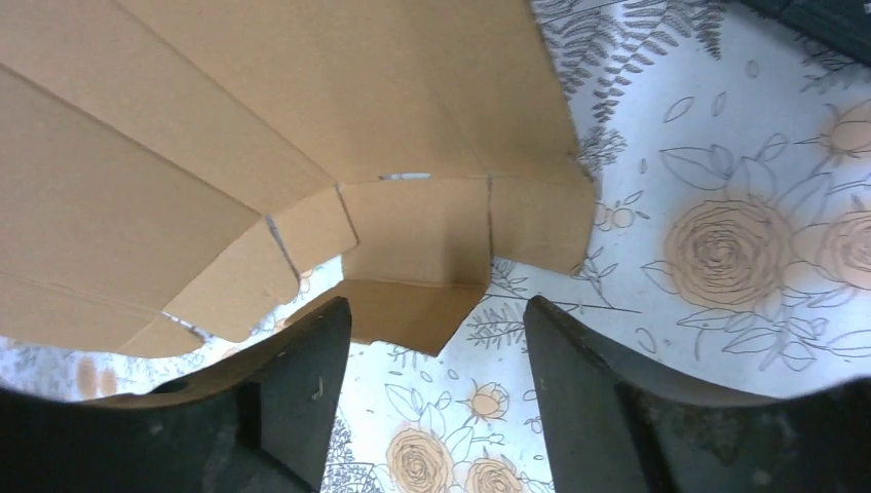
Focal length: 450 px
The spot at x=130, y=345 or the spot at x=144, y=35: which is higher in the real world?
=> It's the spot at x=144, y=35.
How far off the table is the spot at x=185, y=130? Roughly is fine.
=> It's 81 mm up.
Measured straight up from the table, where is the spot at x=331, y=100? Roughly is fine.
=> It's 60 mm up.
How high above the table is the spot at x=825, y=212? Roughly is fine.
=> Its height is 0 mm.
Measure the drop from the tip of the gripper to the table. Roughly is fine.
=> The drop is 64 mm.
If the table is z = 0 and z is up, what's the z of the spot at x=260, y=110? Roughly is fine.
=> It's 66 mm up.
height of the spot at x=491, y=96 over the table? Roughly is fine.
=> Its height is 50 mm.
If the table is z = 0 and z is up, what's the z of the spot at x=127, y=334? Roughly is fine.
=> Its height is 57 mm.
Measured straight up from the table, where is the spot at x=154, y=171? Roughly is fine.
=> It's 82 mm up.
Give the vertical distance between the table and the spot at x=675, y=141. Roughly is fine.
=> It's 0 mm up.
